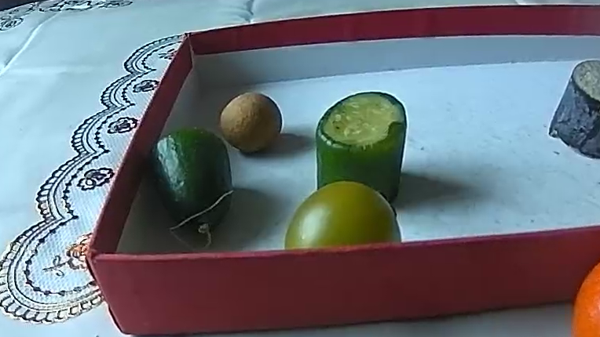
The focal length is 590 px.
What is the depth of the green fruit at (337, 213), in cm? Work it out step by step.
True span ≈ 2.9 cm
Endpoints: (292, 216), (393, 210)
Span in pixels = √((393 − 292)² + (216 − 210)²) = 101 px
Depth = focal length × true span / span in pixels = 590 × 2.9 / 101 = 16.9 cm
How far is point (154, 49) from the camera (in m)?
0.39
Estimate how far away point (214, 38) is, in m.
0.30
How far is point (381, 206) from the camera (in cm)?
17.2
